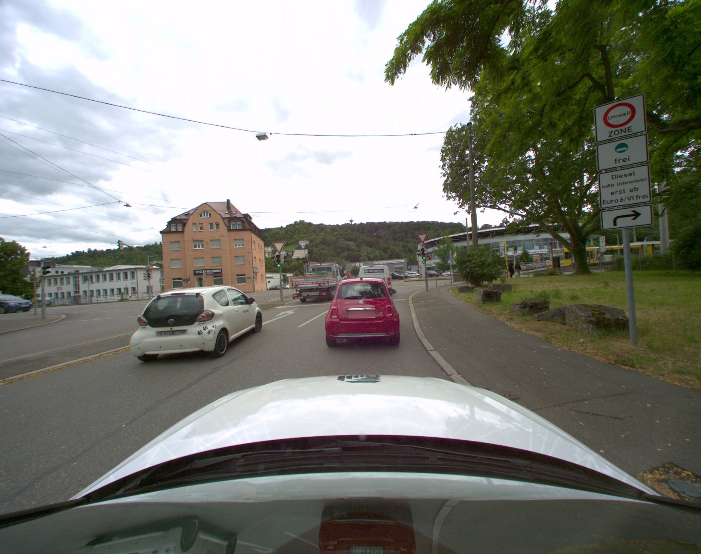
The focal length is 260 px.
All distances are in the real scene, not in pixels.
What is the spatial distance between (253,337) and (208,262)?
157 ft

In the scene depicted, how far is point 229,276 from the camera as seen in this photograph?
48.7 metres

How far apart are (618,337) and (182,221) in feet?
192

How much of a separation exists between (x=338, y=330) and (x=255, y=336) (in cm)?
307

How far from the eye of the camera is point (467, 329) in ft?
21.1

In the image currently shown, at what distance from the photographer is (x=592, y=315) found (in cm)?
500

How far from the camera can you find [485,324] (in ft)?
22.3

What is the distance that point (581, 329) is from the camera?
16.7ft

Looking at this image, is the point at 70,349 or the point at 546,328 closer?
the point at 546,328

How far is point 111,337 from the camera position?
27.1 feet

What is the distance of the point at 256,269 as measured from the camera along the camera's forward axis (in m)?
52.4

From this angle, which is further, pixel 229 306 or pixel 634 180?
pixel 229 306

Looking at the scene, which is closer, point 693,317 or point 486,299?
point 693,317

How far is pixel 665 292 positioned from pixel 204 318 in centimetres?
1393

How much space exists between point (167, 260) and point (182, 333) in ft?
173

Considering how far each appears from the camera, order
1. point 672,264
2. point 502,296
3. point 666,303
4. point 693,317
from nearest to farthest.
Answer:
point 693,317, point 666,303, point 502,296, point 672,264

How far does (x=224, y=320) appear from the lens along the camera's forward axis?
559 cm

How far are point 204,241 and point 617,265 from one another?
2316 inches

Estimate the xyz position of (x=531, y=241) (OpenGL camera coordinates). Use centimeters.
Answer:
(5206, 988, -7781)

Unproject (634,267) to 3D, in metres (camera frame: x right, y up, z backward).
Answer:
(26.98, 0.78, -25.35)

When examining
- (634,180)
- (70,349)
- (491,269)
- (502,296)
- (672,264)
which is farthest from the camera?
(672,264)

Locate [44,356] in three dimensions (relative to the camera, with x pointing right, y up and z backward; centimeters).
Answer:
(-683, -176, -577)

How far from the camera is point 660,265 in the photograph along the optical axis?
23082 mm
